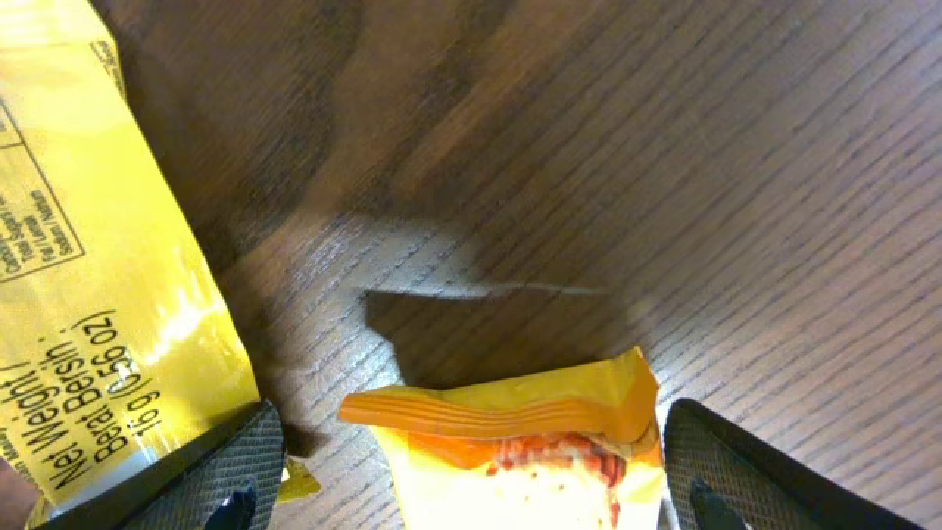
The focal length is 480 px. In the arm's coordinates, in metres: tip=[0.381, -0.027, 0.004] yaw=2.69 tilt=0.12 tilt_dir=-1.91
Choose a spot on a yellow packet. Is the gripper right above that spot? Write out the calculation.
Yellow packet: at (524, 451)
Spot straight below the gripper: (465, 438)
Gap right in the image ~ 0.011 m
Gap up in the image ~ 0.005 m (measured in the arm's xy plane; from this camera angle, the point appears below the landing spot)
Image right, in the arm's axes = (cos(yaw), sin(yaw)) = (cos(2.69), sin(2.69)) = (-0.900, 0.436)
Image up, in the arm's axes = (-sin(yaw), cos(yaw)) = (-0.436, -0.900)
Move = gap right * image right + gap up * image up = 0.011 * (-0.900, 0.436) + 0.005 * (-0.436, -0.900) = (-0.012, 0.000) m
Goal = tip + move = (0.381, -0.027) + (-0.012, 0.000) = (0.369, -0.027) m
Distance to move = sqrt((-0.012)**2 + 0.000**2) = 0.012 m
Lined up (within 0.02 m)? 0.012 < 0.02, so yes
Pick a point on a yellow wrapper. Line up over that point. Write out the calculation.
Yellow wrapper: at (125, 370)
Spot straight below the gripper: (465, 438)
Gap right in the image ~ -0.053 m
Gap up in the image ~ 0.023 m
Image right, in the arm's axes = (cos(yaw), sin(yaw)) = (cos(2.69), sin(2.69)) = (-0.900, 0.436)
Image up, in the arm's axes = (-sin(yaw), cos(yaw)) = (-0.436, -0.900)
Move = gap right * image right + gap up * image up = -0.053 * (-0.900, 0.436) + 0.023 * (-0.436, -0.900) = (0.038, -0.044) m
Goal = tip + move = (0.381, -0.027) + (0.038, -0.044) = (0.419, -0.071) m
Distance to move = sqrt(0.038**2 + (-0.044)**2) = 0.058 m
Lined up before the move (within 0.02 m)? 0.058 >= 0.02, so no
